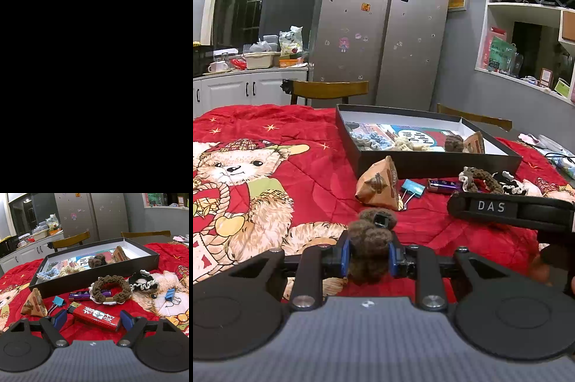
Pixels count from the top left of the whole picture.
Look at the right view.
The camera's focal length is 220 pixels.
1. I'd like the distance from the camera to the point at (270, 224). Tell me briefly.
Close to 18.6 cm.
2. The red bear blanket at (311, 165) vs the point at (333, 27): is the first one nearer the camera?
yep
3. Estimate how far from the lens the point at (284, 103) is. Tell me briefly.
Looks like 154.9 cm.
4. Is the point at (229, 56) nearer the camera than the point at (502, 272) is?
nope
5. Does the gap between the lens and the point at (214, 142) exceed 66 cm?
nope
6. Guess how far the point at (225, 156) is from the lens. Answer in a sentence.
Its depth is about 26.9 cm.
